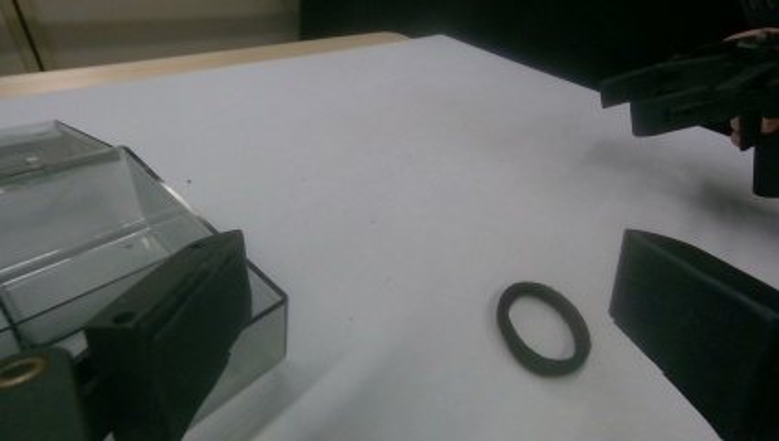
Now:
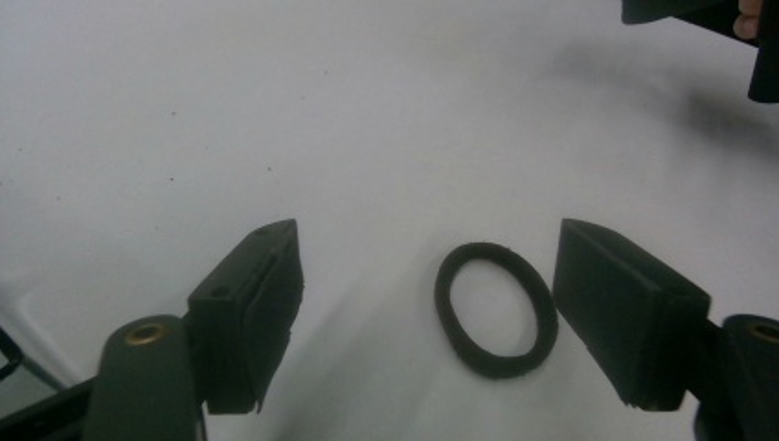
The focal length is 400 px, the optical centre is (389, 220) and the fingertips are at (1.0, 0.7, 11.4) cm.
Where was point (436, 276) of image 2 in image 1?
[498, 302]
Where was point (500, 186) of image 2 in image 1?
[545, 244]
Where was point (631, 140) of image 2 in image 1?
[652, 215]
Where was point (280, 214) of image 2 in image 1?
[367, 253]
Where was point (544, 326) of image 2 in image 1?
[580, 346]
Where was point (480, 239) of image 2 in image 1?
[530, 280]
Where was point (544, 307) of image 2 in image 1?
[579, 334]
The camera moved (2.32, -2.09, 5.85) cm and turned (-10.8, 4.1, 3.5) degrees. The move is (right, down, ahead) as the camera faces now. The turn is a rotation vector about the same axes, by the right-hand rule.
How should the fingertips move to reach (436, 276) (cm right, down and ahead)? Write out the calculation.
Match in image 1: (498, 302)
Lens distortion: small
Corrected for the turn = (498, 302) rotated by (10.8, -4.1, -3.5) degrees = (468, 219)
Shift in y = 219 - 276 = -57 px
Pixels from centre = 219 - 220 = -1 px
Depth = (focal length · move down - pixels from centre · move ahead) / shift = (400 · (-2.09) - (-1) · 5.85) / (-57) = (-836 - (-5.85)) / (-57) = -830.15 / (-57) = 14.6 cm
Right of the camera = (x - centre x) · depth / focal length = (436 - 389) · 14.6 / 400 = 1.7 cm
Down from the camera = (y - centre y) · depth / focal length = (276 - 220) · 14.6 / 400 = 2.0 cm
Offset = (right, down, depth) - fingertips = (1.7, 2.0, 14.6) - (1.0, 0.7, 11.4) = (0.7, 1.3, 3.2) cm
Would the fingertips close on that exact spot? no
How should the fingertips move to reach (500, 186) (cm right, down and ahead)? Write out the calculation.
Match in image 1: (545, 244)
Lens distortion: small
Corrected for the turn = (545, 244) rotated by (10.8, -4.1, -3.5) degrees = (513, 160)
Shift in y = 160 - 186 = -26 px
Pixels from centre = 160 - 220 = -60 px
Depth = (focal length · move down - pixels from centre · move ahead) / shift = (400 · (-2.09) - (-60) · 5.85) / (-26) = (-836 - (-351)) / (-26) = -485 / (-26) = 18.7 cm
Right of the camera = (x - centre x) · depth / focal length = (500 - 389) · 18.7 / 400 = 5.2 cm
Down from the camera = (y - centre y) · depth / focal length = (186 - 220) · 18.7 / 400 = -1.6 cm
Offset = (right, down, depth) - fingertips = (5.2, -1.6, 18.7) - (1.0, 0.7, 11.4) = (4.2, -2.3, 7.3) cm
Would the fingertips close on that exact spot? no
